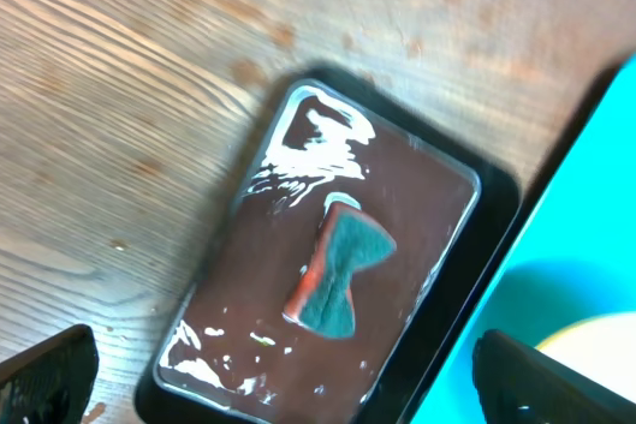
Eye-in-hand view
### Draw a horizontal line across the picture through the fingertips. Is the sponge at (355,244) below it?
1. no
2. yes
1

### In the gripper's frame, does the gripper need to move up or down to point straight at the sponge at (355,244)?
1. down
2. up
1

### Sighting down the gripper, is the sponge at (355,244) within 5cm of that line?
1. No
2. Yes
1

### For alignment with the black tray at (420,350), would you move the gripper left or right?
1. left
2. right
2

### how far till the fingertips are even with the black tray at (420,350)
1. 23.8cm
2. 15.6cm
2

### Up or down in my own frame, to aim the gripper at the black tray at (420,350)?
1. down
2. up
1

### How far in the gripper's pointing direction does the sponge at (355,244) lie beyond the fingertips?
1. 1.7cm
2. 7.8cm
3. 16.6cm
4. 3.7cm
3

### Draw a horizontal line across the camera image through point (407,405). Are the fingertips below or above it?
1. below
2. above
2

